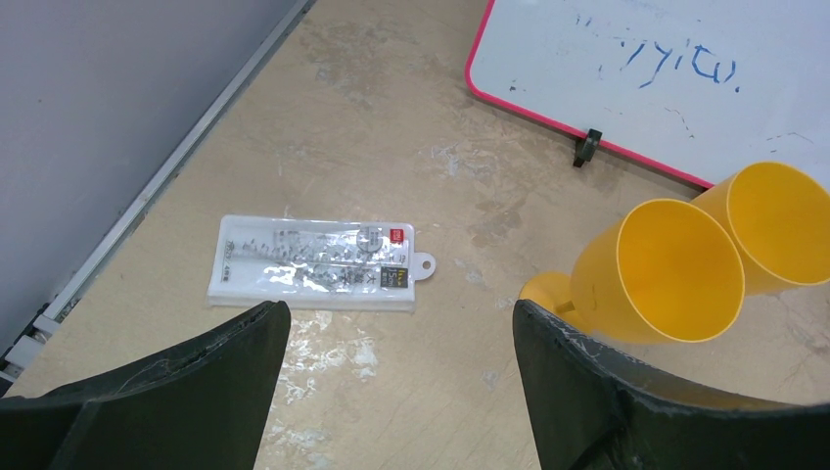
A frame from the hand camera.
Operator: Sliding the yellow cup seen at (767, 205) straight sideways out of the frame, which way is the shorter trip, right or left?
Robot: right
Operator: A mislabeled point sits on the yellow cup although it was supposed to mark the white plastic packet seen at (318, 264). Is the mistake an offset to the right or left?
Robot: right
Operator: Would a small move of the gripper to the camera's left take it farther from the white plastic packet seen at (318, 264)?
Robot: no
